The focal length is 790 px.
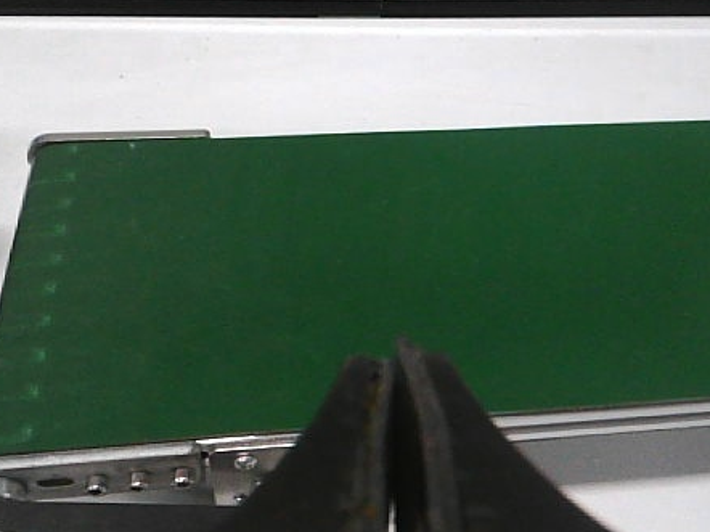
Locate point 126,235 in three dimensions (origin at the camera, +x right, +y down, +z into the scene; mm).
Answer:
(-95, -13, 333)

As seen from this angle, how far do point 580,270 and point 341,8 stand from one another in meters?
0.30

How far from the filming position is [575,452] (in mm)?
331

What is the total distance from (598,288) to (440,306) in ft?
0.22

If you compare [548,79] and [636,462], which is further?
[548,79]

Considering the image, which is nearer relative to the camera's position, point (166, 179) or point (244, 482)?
point (244, 482)

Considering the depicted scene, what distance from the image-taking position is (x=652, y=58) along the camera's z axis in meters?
0.53

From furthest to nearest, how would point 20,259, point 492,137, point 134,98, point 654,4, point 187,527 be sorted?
1. point 654,4
2. point 134,98
3. point 492,137
4. point 20,259
5. point 187,527

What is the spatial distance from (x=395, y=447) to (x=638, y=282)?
24.9 cm

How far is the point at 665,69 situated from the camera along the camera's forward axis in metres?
0.52

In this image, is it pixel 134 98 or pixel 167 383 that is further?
pixel 134 98

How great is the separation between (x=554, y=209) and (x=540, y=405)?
9.9cm

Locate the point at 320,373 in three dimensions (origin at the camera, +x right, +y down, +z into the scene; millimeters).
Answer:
(-13, 40, 298)

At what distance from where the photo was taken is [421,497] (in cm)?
8.7

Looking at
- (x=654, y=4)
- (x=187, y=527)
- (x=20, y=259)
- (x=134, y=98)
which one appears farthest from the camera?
(x=654, y=4)

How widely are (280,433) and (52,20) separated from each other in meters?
0.37

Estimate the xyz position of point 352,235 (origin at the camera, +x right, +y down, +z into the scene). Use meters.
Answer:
(-0.001, -0.013, 0.338)

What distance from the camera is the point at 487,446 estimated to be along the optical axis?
86mm

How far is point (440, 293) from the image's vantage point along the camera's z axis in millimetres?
322

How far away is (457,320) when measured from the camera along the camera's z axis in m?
0.31

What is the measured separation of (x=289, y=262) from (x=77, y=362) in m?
0.09

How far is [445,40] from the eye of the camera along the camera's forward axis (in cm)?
53.0

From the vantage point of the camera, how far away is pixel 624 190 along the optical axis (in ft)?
1.18
